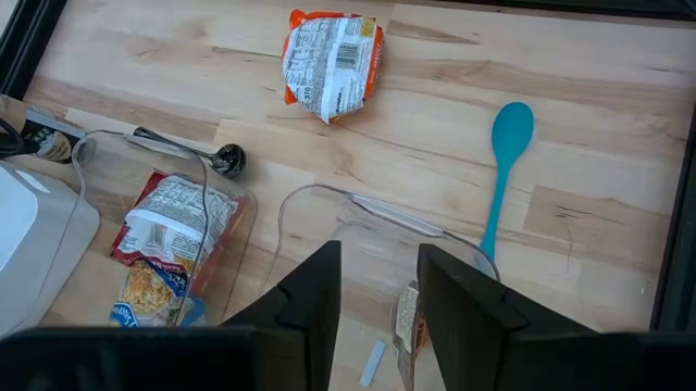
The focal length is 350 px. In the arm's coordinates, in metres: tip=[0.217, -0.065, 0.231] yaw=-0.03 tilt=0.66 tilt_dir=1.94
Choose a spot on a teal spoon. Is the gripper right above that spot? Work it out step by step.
Teal spoon: pixel (513, 125)
Going straight down, the gripper lands at: (433, 275)
Gap right in the image ≈ 0.083 m
Gap up in the image ≈ 0.141 m
Image right, in the arm's axes = (cos(yaw), sin(yaw)) = (cos(-0.03), sin(-0.03)) = (1.000, -0.030)
Image up, in the arm's axes = (-sin(yaw), cos(yaw)) = (0.030, 1.000)
Move = gap right * image right + gap up * image up = 0.083 * (1.000, -0.030) + 0.141 * (0.030, 1.000) = (0.087, 0.139) m
Goal = tip + move = (0.217, -0.065) + (0.087, 0.139) = (0.304, 0.074) m
Distance to move = sqrt(0.087^2 + 0.139^2) = 0.164 m
Lined up (within 0.02 m)? 0.164 >= 0.02, so no
